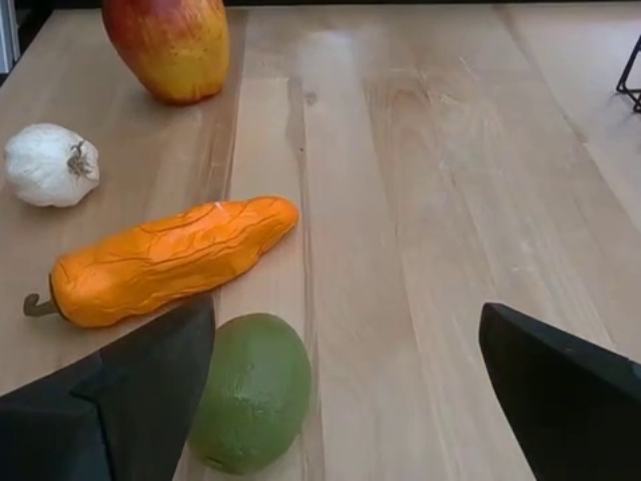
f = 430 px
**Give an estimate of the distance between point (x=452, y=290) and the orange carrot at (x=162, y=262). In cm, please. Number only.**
14.2

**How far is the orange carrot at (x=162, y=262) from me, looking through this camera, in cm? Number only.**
19.4

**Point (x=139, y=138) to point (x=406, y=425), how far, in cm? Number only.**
24.0

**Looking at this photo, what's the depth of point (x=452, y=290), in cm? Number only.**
22.1

